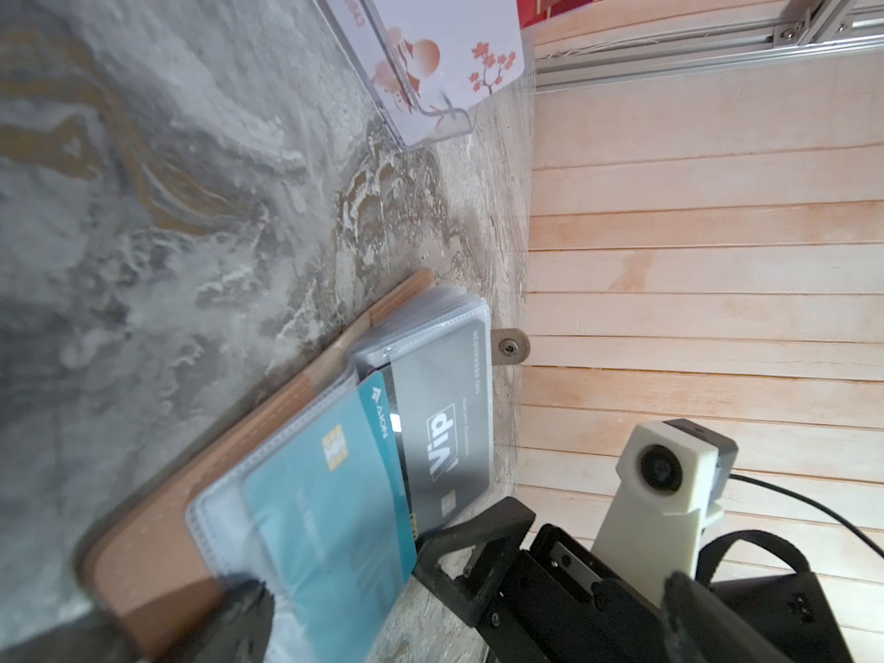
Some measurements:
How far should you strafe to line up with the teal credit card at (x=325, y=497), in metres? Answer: left by 0.037 metres
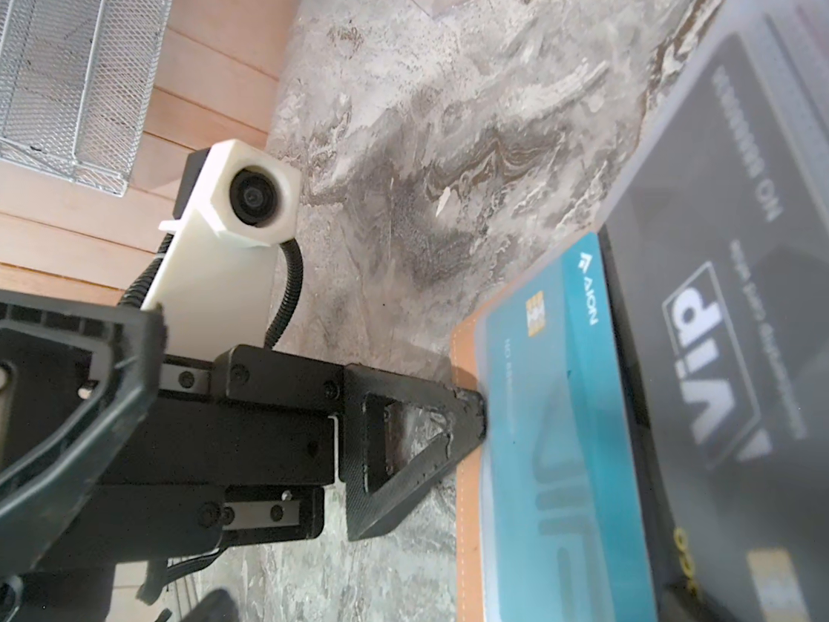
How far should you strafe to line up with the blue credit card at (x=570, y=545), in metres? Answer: right by 0.030 metres
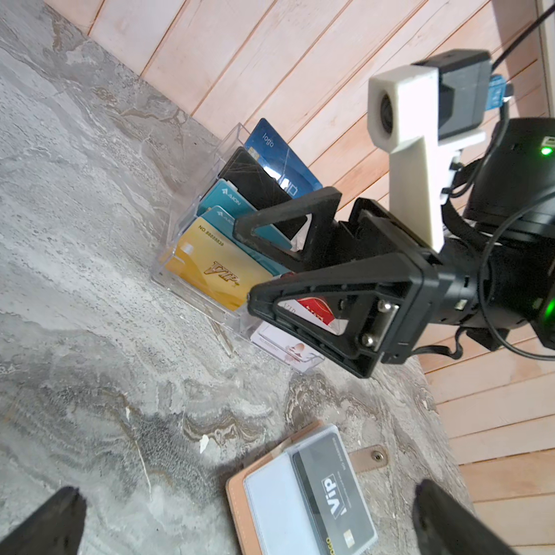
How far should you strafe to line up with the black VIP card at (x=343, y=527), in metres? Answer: right by 0.086 metres
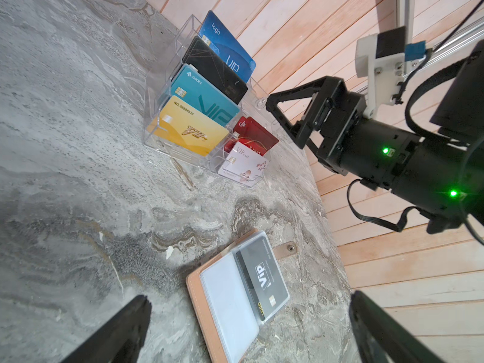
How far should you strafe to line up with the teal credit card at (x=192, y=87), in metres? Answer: left by 0.057 metres
